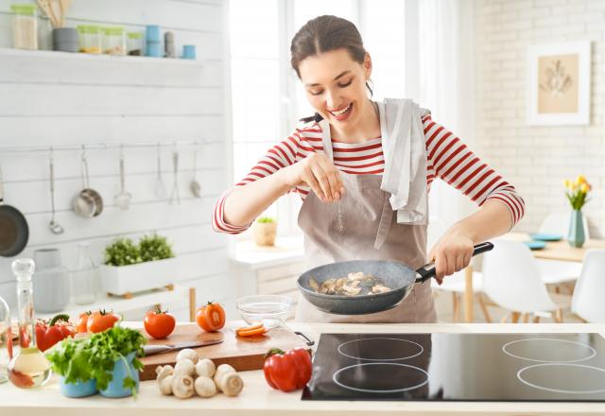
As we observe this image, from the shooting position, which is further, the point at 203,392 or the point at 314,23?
the point at 314,23

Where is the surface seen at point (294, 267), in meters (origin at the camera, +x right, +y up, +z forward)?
(-0.05, -0.35, 4.45)

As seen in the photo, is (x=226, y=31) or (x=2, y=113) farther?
(x=226, y=31)

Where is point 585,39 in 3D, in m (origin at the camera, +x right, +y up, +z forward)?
(2.00, 1.19, 5.24)

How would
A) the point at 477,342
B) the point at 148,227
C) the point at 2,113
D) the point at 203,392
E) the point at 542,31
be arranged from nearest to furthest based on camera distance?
1. the point at 203,392
2. the point at 477,342
3. the point at 2,113
4. the point at 148,227
5. the point at 542,31

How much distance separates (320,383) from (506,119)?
453cm

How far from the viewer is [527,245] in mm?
4340

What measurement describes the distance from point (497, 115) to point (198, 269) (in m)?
2.83

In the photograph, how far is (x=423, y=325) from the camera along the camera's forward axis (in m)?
2.08

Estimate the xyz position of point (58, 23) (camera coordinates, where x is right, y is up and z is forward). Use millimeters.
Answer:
(-1139, 861, 3451)

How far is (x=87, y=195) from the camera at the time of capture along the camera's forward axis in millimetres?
3623

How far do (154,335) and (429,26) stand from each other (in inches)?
161

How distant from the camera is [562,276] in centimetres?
482

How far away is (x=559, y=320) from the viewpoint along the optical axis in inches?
171

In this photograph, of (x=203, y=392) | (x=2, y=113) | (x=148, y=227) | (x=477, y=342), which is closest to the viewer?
(x=203, y=392)

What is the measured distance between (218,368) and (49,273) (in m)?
1.92

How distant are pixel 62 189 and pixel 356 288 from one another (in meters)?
2.12

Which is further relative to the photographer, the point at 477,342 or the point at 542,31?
the point at 542,31

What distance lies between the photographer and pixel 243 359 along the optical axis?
1.73 meters

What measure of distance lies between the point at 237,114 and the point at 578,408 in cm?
360

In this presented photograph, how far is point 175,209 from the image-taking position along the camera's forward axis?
13.5 feet

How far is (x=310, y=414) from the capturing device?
1.50 meters

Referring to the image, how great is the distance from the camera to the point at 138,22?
385 cm
